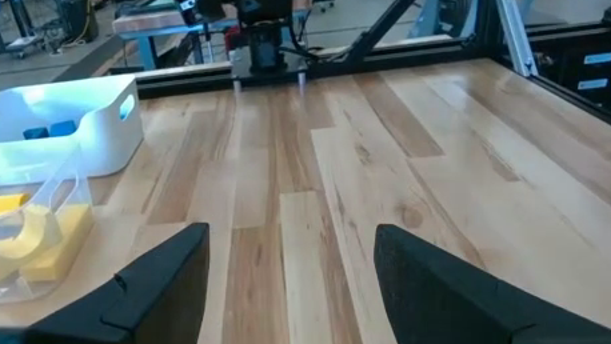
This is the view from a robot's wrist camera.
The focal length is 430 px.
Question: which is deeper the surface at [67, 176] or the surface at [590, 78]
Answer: surface at [590, 78]

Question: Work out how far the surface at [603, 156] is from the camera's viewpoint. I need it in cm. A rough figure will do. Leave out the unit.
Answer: 45

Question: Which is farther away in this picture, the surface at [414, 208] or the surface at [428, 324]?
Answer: surface at [414, 208]

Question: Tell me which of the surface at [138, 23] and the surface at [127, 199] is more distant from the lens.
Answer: surface at [138, 23]

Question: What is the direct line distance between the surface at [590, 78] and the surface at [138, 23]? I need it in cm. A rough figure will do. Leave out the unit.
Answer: 153

